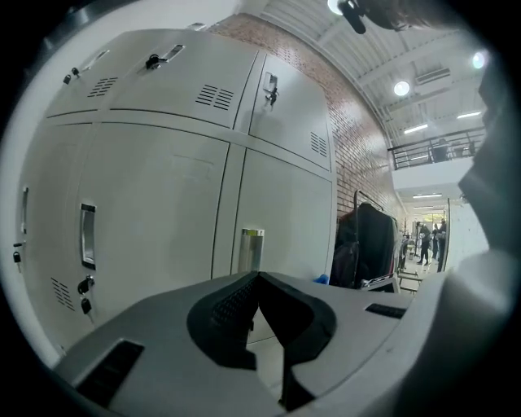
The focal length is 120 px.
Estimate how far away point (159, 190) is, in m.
0.149
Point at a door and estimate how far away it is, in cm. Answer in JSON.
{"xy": [155, 211], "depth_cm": 14.6}
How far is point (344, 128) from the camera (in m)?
1.260
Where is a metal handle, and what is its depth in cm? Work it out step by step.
Pixel: (250, 248)
Edge pixels: (239, 249), (261, 252)
Span in the image = √((261 − 239)² + (252 − 249)²) = 22 px
True span ≈ 4.0 cm
Depth = focal length × true span ÷ span in the image = 120 × 4.0 ÷ 22 = 21.8 cm
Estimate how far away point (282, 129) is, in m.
0.254
